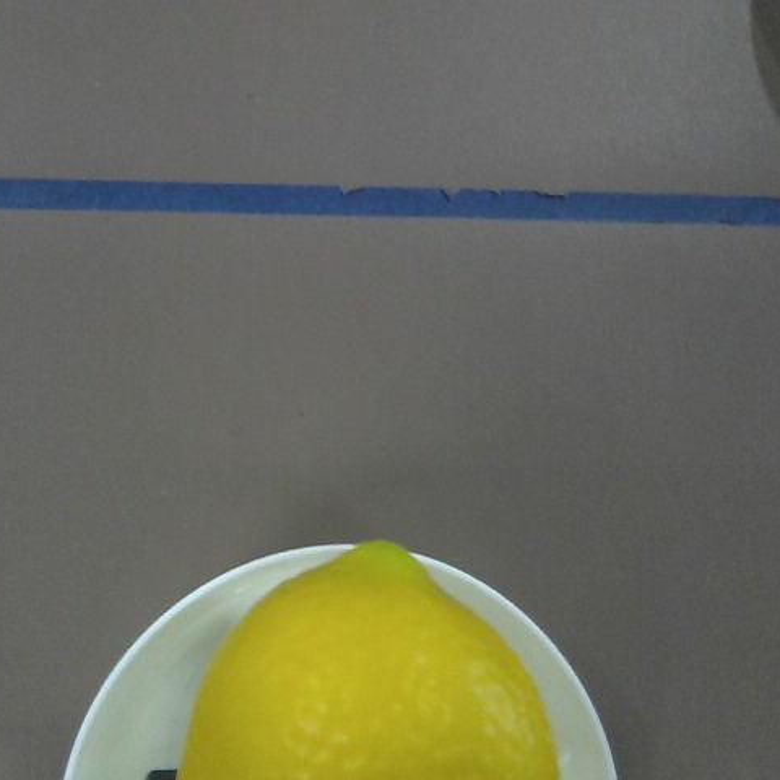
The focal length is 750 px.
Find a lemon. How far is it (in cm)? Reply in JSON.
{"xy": [358, 673], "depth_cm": 12.5}
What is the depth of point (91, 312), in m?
0.226
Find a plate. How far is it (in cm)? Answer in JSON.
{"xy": [137, 719], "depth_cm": 18.5}
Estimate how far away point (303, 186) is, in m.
0.234
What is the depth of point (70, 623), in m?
0.213
